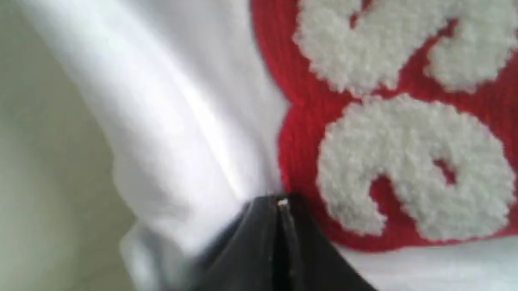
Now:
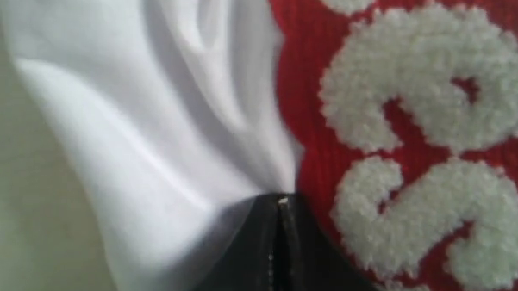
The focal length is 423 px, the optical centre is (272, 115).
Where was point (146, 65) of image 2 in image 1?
out of view
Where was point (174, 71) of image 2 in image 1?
out of view
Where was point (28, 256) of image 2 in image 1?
out of view
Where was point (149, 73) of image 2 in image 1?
out of view
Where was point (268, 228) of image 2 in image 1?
on the gripper
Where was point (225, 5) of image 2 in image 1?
out of view
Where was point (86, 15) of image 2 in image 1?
out of view
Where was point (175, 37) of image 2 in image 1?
out of view
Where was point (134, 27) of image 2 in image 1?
out of view
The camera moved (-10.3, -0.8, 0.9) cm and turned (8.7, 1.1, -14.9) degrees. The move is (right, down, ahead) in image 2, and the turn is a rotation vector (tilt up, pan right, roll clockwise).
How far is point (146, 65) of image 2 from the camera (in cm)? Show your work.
In image 1: out of view, so can't triangulate
Depth ≈ 10.4 cm
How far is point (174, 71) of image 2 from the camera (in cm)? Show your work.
In image 1: out of view, so can't triangulate
Depth ≈ 10.5 cm
